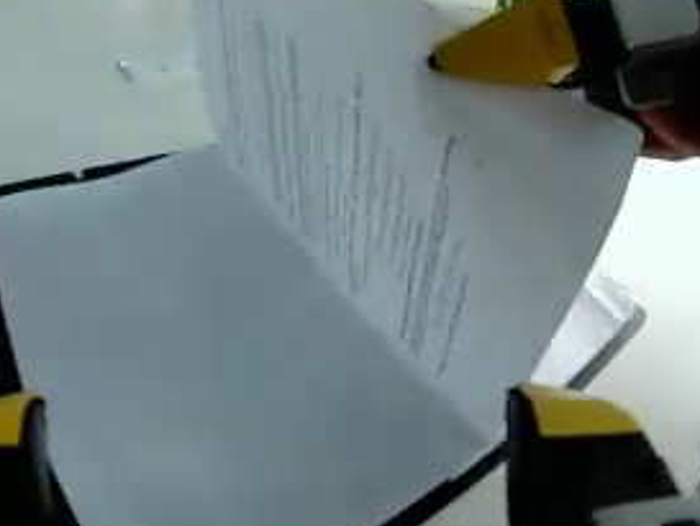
The distance between the camera and the surface at x=367, y=309 comes out to 30.1 centimetres.
The distance between the camera and the surface at x=221, y=268 comes out to 31.4 centimetres.
The distance between the camera and the surface at x=191, y=206 comes out to 34.9 centimetres.
